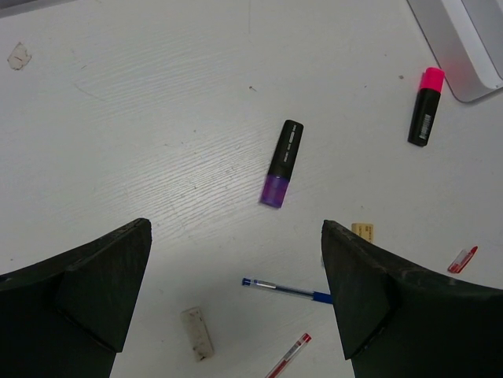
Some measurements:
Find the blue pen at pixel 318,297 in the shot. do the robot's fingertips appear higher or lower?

Higher

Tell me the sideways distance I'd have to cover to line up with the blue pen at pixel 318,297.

Right 89 mm

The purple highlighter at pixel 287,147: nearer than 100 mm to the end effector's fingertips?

Nope

